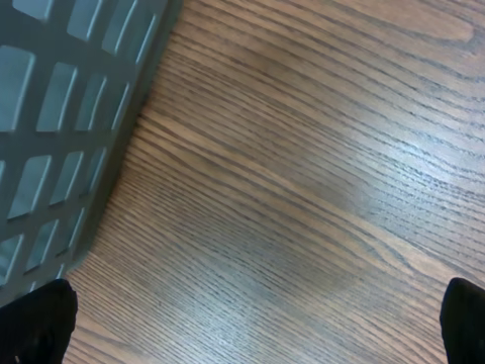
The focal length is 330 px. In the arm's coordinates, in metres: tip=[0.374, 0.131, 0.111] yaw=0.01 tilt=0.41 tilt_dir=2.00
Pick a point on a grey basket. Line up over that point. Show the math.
Grey basket: pixel (40, 65)
Where the gripper would land: (281, 220)
Error right in the picture ~ -0.083 m
Error up in the picture ~ 0.075 m
Picture right, in the arm's axes = (cos(yaw), sin(yaw)) = (cos(0.01), sin(0.01)) = (1.000, 0.010)
Picture up, in the arm's axes = (-sin(yaw), cos(yaw)) = (-0.010, 1.000)
Move = error right * picture right + error up * picture up = -0.083 * (1.000, 0.010) + 0.075 * (-0.010, 1.000) = (-0.084, 0.074) m
Target = tip + move = (0.374, 0.131) + (-0.084, 0.074) = (0.290, 0.205) m
Distance to move = sqrt((-0.084)**2 + 0.074**2) = 0.112 m
Lined up before moving (within 0.02 m)? 0.112 >= 0.02, so no
